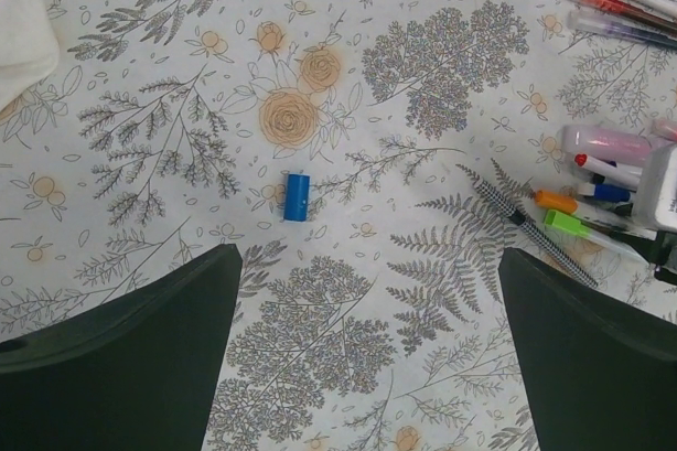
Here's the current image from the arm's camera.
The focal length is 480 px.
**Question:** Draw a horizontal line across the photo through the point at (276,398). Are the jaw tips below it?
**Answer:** no

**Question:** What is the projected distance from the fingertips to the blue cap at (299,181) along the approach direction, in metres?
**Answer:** about 0.127 metres

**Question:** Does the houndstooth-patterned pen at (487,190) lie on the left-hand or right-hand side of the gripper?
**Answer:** right

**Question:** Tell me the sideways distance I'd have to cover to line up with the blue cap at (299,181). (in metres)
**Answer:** left: 0.050 metres

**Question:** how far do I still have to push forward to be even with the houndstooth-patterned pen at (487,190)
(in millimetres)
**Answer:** about 145 millimetres

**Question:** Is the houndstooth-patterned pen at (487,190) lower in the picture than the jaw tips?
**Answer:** no

